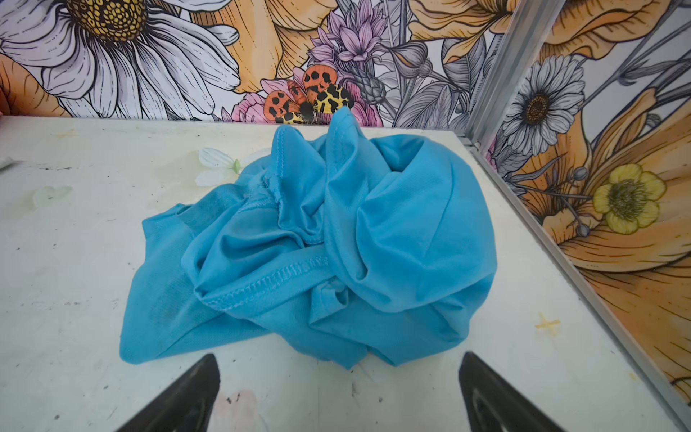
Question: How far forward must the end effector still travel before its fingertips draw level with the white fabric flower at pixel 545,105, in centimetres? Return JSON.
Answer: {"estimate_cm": 30.6}

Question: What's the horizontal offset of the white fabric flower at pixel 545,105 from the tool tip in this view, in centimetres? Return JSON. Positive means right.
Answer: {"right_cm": 29.1}

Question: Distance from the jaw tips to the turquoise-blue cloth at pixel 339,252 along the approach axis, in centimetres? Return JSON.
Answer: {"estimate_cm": 6.0}

